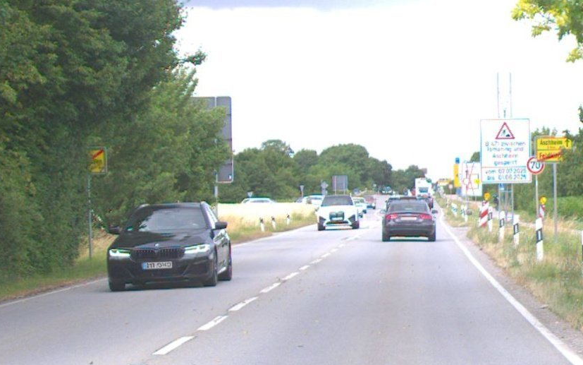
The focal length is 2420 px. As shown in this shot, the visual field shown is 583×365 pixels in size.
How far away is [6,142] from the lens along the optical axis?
44212 mm

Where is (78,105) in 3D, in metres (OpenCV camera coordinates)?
(-4.21, -1.51, 48.09)

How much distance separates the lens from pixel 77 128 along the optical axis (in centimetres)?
4922

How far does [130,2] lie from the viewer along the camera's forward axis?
163 feet

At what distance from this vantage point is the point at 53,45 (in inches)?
1538

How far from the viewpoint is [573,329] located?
2652 centimetres

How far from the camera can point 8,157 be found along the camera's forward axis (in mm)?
42205

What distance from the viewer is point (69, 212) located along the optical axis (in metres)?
50.1

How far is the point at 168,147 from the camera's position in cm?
6986

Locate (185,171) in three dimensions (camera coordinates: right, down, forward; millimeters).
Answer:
(-3345, -358, 76476)

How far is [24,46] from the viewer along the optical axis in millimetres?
39964

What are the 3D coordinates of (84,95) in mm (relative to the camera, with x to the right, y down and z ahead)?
(-4219, -1755, 49641)

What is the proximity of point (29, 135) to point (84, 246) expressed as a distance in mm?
7850
